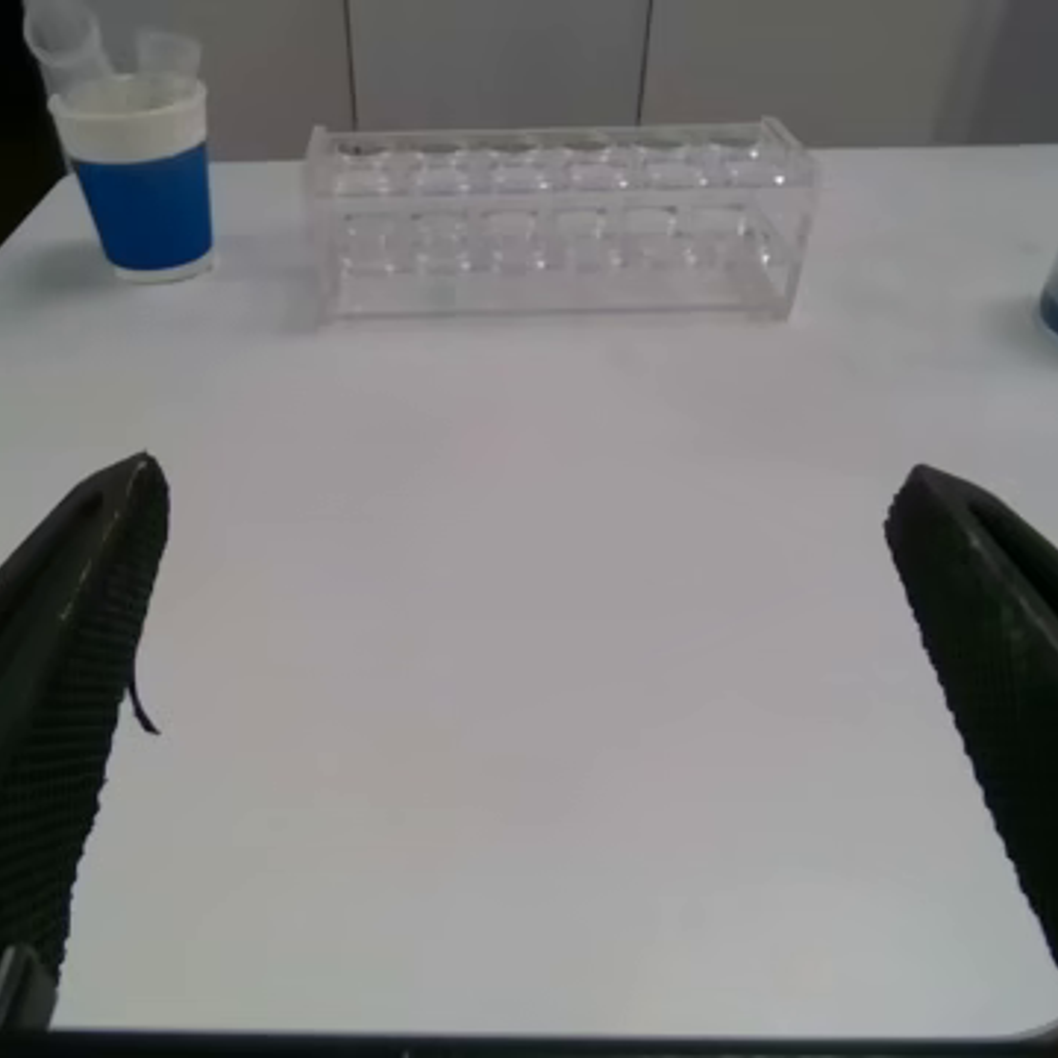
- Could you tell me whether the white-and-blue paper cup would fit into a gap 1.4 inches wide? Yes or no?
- No
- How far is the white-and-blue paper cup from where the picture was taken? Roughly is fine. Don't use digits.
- Eighteen inches
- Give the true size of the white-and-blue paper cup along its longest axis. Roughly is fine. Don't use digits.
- Four inches
